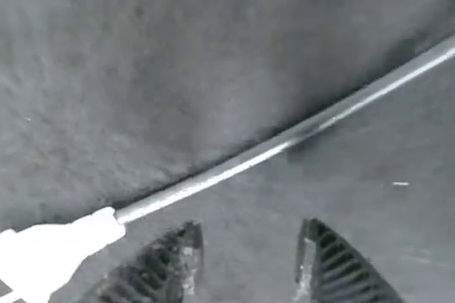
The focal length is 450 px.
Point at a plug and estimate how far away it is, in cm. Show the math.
Location: (44, 260)
Opposite edges: (24, 230), (68, 280)
Span in pixels = sqrt((68 - 24)**2 + (280 - 230)**2) = 67 px
True span ~ 2.3 cm
Distance from the camera = focal length * true span / span in pixels = 450 * 2.3 / 67 = 15.4 cm
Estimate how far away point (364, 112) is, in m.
0.141
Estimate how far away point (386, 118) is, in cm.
14.2
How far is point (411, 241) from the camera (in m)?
0.164
